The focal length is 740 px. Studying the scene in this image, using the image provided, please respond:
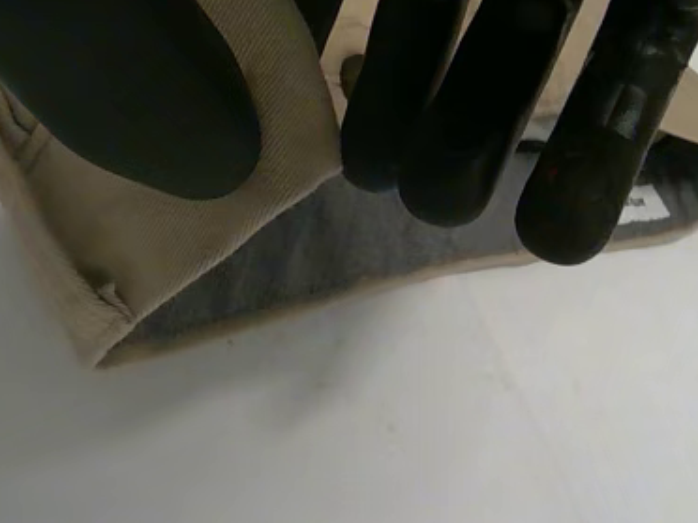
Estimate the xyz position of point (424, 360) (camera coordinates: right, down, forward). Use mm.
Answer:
(23, 30, 225)

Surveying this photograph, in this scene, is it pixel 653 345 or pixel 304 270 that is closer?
pixel 304 270

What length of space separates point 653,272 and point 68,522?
0.254 m

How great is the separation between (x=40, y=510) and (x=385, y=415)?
0.094m

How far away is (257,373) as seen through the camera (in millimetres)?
192

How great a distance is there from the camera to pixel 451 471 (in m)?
0.217

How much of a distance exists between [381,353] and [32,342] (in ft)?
0.316

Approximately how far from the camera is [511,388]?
0.243 m

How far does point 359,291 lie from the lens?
219 millimetres

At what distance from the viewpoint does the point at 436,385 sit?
0.224 metres

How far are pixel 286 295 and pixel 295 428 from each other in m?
0.036

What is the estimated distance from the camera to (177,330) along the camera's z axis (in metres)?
0.183

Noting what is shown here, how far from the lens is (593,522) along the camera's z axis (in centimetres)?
24.6

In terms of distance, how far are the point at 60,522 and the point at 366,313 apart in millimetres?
100

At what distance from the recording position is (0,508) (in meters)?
0.150

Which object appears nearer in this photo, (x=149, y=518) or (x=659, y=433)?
(x=149, y=518)

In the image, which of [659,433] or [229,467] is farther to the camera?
[659,433]

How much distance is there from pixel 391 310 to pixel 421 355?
1.6 cm

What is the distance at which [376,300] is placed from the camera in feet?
0.732

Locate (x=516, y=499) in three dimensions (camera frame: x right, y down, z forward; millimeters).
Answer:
(52, 73, 229)

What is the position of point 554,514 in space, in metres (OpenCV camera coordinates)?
(0.065, 0.080, 0.237)
